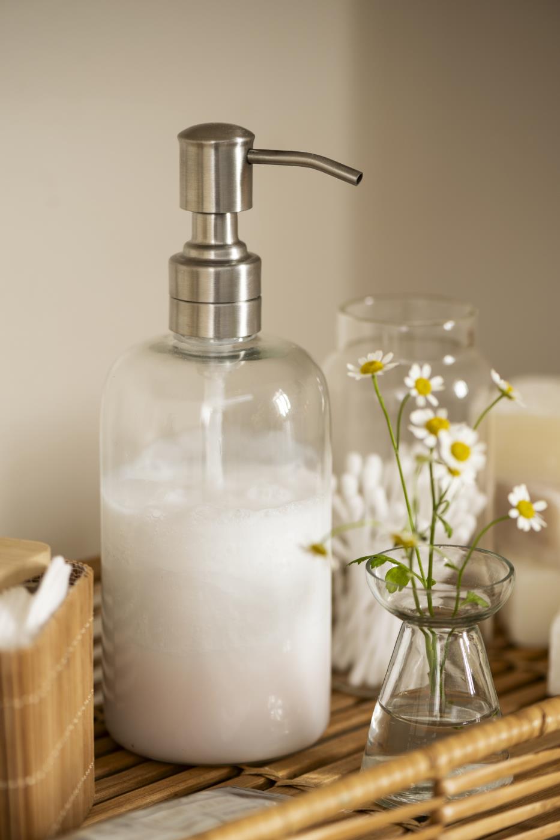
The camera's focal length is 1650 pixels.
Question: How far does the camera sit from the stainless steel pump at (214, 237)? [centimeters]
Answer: Somewhere near 51.3 cm.

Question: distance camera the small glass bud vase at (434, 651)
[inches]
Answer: Roughly 20.0 in.

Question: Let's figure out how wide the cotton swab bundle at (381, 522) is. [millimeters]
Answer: Best guess: 48 mm.

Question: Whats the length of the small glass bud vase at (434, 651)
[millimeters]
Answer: Around 80 mm long.

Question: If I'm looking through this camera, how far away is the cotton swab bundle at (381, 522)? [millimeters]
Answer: 587 mm or so.

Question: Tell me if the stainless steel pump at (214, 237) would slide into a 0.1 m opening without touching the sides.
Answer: Yep.

